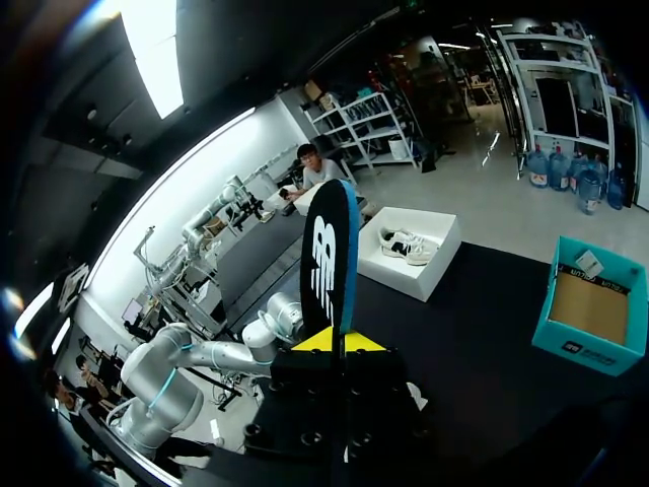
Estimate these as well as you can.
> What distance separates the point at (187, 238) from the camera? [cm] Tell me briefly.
Looks like 114 cm.
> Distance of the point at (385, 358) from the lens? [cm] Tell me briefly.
Its depth is about 8 cm.
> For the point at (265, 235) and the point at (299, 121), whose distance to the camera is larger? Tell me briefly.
Farther: the point at (299, 121)
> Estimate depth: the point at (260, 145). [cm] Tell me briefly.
409 cm or so.
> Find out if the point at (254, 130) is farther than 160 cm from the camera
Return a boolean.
True
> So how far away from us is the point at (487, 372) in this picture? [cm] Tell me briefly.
It's 39 cm away.
